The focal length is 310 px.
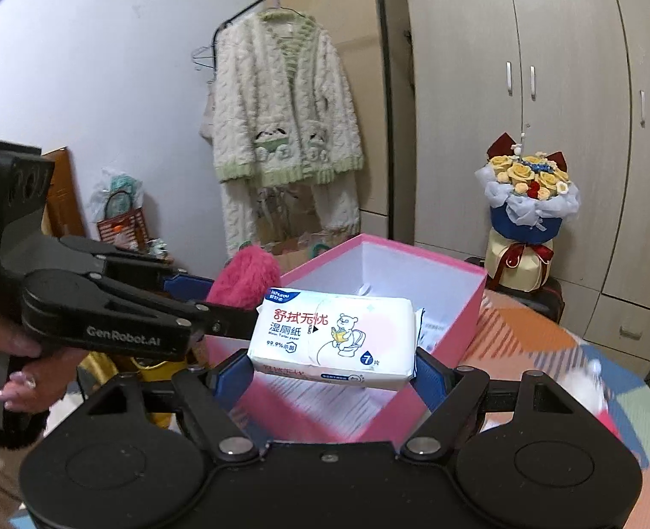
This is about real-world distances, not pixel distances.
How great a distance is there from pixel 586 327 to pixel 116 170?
1.951 metres

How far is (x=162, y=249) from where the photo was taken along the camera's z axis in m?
1.203

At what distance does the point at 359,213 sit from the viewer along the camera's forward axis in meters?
1.374

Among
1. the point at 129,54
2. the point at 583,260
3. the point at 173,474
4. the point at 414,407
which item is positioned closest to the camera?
the point at 173,474

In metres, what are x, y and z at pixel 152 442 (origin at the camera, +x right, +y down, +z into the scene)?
(-0.035, 0.036, 0.050)

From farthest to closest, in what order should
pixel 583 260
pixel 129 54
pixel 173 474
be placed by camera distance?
pixel 129 54
pixel 583 260
pixel 173 474

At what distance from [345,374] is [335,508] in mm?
88

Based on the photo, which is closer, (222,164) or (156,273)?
(156,273)

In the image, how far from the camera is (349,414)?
310 mm

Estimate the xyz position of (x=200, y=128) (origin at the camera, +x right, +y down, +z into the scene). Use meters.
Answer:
(-0.609, -0.671, 1.379)

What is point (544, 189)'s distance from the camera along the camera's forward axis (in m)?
0.570

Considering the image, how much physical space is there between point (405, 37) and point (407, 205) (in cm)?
73.1

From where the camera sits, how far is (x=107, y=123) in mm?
1066

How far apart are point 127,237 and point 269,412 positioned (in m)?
1.124

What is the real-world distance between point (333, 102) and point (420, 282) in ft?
2.883

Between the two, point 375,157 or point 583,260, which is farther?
point 375,157

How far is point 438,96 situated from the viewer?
857mm

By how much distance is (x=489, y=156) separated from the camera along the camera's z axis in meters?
0.700

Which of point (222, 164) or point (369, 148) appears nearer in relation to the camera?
point (222, 164)

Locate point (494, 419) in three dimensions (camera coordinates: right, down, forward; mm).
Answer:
(184, 166, 280)

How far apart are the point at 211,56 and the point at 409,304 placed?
1445 mm

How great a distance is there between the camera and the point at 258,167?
1001 mm

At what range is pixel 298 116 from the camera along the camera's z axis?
40.07 inches
